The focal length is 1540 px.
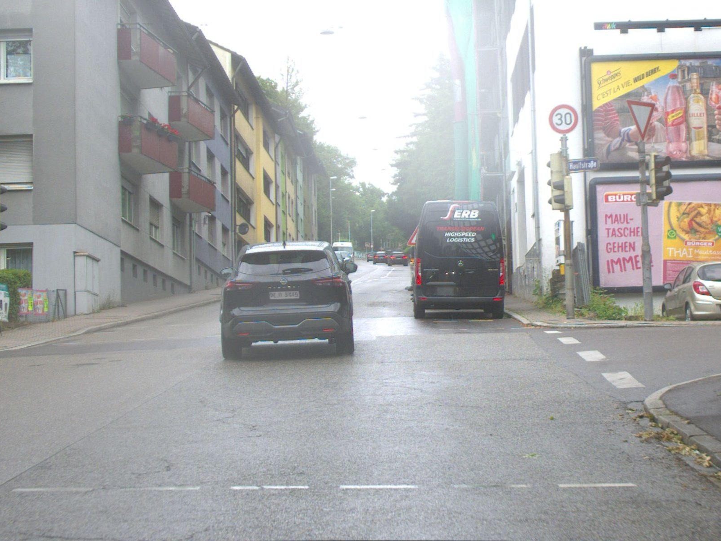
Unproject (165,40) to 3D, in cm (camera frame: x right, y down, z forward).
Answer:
(-597, -700, 4736)

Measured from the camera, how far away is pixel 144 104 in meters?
49.8

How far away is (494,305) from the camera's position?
33.9 metres

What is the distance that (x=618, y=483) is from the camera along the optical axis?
33.1ft

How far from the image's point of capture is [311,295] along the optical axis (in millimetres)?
20287

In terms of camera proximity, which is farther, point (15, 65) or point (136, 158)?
point (136, 158)

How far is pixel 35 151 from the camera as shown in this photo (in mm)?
40382

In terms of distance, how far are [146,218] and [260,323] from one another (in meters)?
29.7

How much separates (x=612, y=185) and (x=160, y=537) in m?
30.7

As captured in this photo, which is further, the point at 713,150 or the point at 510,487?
the point at 713,150

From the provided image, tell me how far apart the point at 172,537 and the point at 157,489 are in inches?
69.3

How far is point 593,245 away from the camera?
34493 millimetres

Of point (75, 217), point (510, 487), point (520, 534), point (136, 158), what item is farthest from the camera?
point (136, 158)

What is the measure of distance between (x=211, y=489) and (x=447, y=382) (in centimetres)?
763

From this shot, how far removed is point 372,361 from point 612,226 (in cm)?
1875

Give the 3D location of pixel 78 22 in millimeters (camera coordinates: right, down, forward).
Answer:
(-7358, -6430, 40395)

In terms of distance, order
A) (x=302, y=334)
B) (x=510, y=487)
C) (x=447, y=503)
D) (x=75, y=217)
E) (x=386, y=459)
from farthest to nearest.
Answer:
(x=75, y=217) > (x=302, y=334) > (x=386, y=459) > (x=510, y=487) > (x=447, y=503)

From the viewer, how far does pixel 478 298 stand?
33.0 metres

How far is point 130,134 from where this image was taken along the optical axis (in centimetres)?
4580

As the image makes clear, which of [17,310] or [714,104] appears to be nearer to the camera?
[17,310]

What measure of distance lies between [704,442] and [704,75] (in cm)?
2761

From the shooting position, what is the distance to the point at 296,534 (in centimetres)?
833

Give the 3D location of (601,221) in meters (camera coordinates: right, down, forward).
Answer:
(5.95, -1.21, 38.04)
